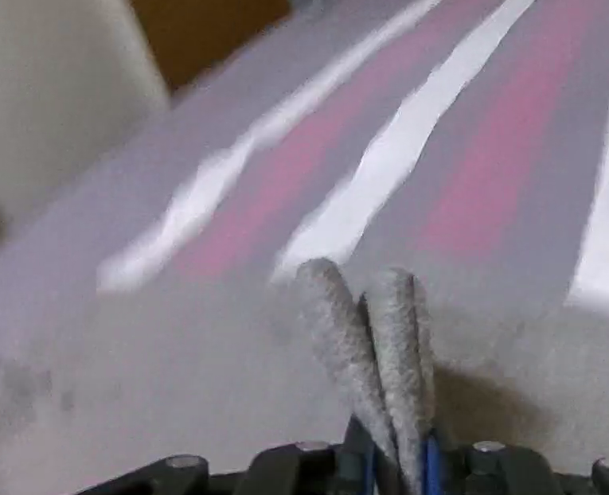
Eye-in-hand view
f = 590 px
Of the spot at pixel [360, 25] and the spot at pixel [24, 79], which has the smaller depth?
spot at pixel [360, 25]
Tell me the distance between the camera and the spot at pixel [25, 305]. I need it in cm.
50.8
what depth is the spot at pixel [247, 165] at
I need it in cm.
55.0
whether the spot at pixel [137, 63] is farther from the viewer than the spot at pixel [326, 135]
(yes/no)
Yes.
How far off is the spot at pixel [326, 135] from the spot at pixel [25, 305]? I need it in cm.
31.6
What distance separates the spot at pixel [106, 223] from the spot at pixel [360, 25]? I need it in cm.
54.1
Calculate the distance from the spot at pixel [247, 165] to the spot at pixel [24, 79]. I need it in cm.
202.5
